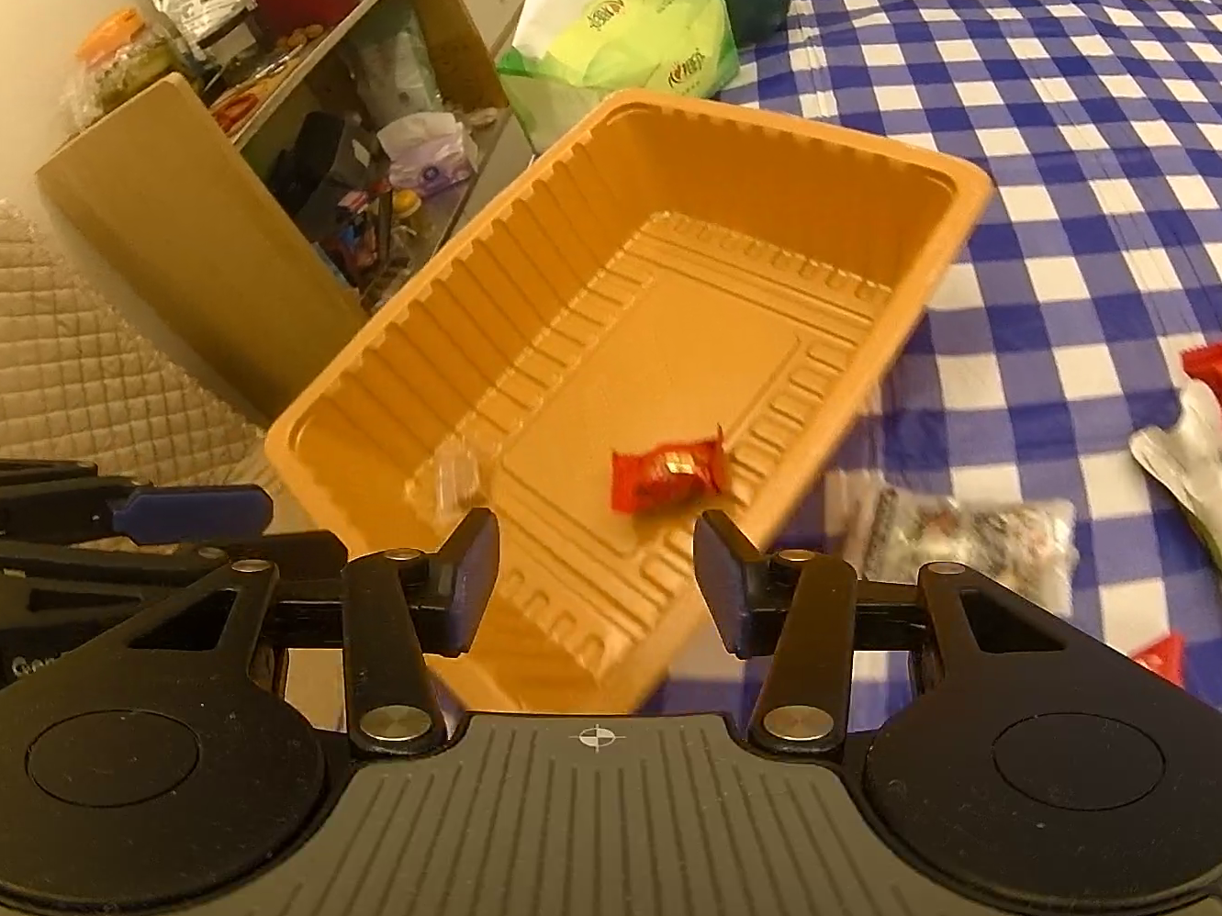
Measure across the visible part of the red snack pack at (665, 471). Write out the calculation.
Real span ≈ 4.6 cm
Opposite edges: (611, 485), (724, 458)
Span in pixels = sqrt((724 - 611)^2 + (485 - 458)^2) = 116 px
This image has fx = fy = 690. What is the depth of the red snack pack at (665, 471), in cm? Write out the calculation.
Distance from the camera = focal length * real span / span in pixels = 690 * 4.6 / 116 = 27.4 cm
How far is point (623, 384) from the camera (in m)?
0.323
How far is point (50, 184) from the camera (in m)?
0.717
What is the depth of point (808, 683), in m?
0.063
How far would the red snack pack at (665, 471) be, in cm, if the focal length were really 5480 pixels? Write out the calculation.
Distance from the camera = focal length * real span / span in pixels = 5480 * 4.6 / 116 = 217.3 cm
